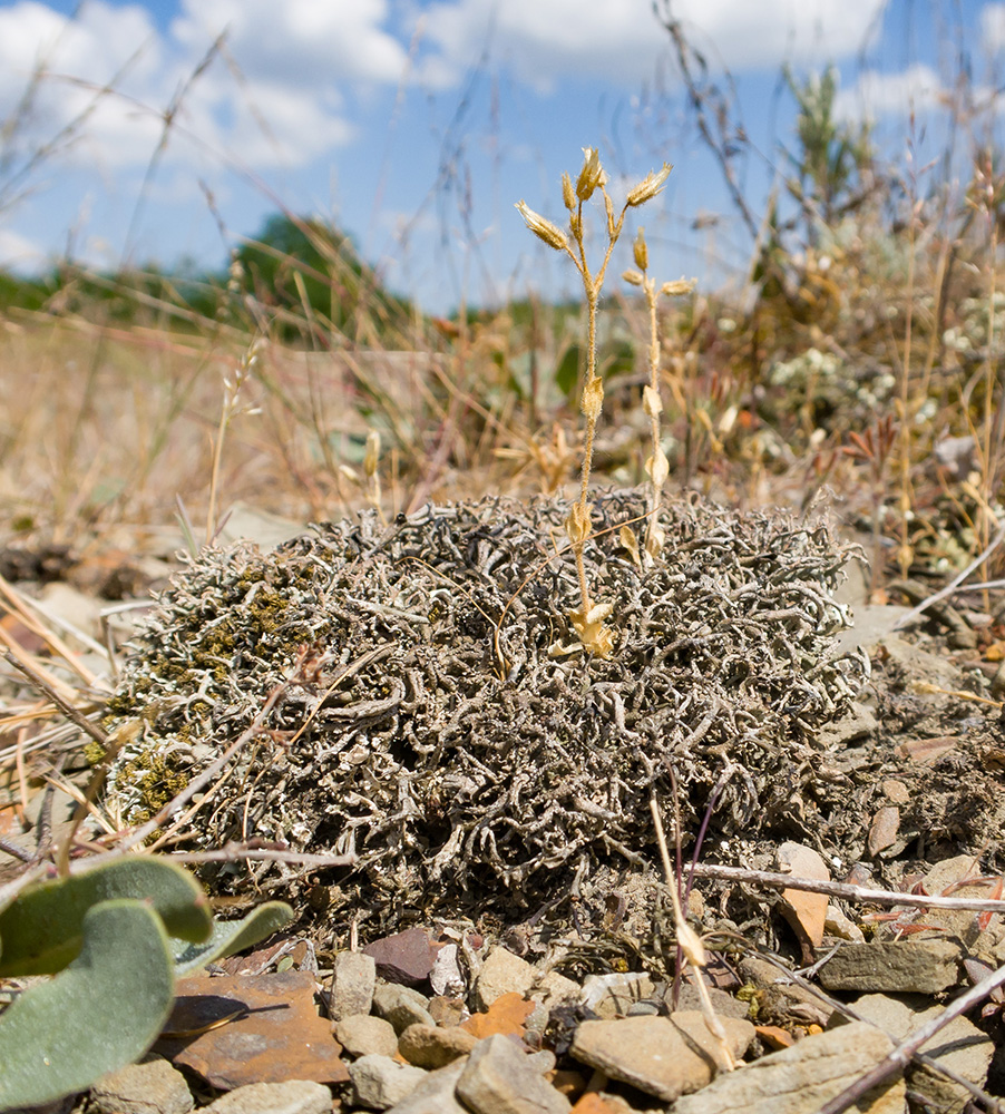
- How long is the lichen seen at column 488, row 693 from one end to the other in millimetres?
= 94
- Is it the lichen seen at column 488, row 693 or the reddish stone seen at column 252, row 1032 that's closer to the camera?
= reddish stone
- How much distance lies between the lichen seen at column 488, row 693 and the reddish stone seen at column 252, row 1032, point to point in millimetres?
= 48
